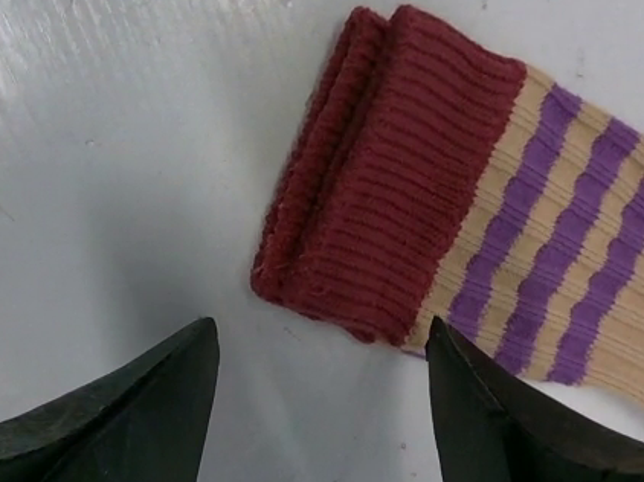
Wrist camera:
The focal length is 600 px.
Input: How far is pixel <240, 427> from me, looking through this camera (cm)? Use a full sentence.
Output: The distance from the camera to pixel <240, 427> is 16.7 cm.
Input: Verify: pixel <315, 417> has smaller depth from the camera than pixel <264, 148>.
Output: No.
Input: I'd like the distance from the camera to pixel <537, 237>. Use cm. Use a full sentence.
Output: Measured from the camera, pixel <537, 237> is 16.1 cm away.
Input: Compute the depth of pixel <435, 228> in camera coordinates. Use cm. Use a full sentence.
Output: The picture puts pixel <435, 228> at a depth of 15.1 cm.
Input: What is the true 3D distance from pixel <264, 148> to pixel <246, 40> (cm)? Use a full sentence.
Output: Between pixel <264, 148> and pixel <246, 40>, the distance is 2.6 cm.
Input: If I'm looking through this camera, how far away is pixel <176, 258> (cm)? Use a full sentence.
Output: Pixel <176, 258> is at a depth of 15.1 cm.
Input: depth from camera for pixel <246, 40>
Use cm. Use a full sentence.
Output: Relative to the camera, pixel <246, 40> sits at a depth of 14.2 cm.
